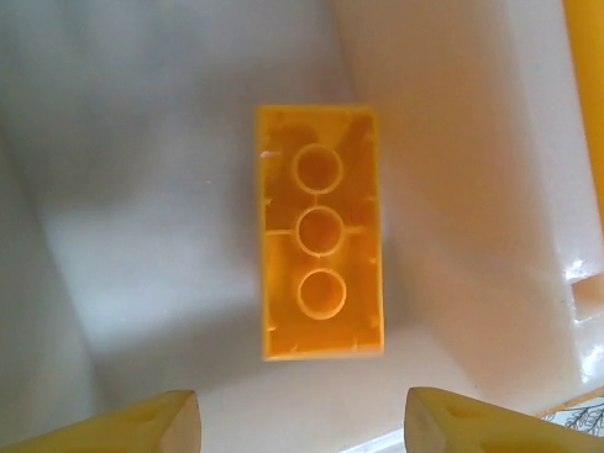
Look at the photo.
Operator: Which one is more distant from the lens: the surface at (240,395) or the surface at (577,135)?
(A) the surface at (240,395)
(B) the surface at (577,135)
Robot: (A)
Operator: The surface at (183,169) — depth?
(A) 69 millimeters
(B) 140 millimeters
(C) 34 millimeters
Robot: (B)
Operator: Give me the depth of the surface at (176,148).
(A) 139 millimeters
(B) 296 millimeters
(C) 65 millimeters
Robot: (A)
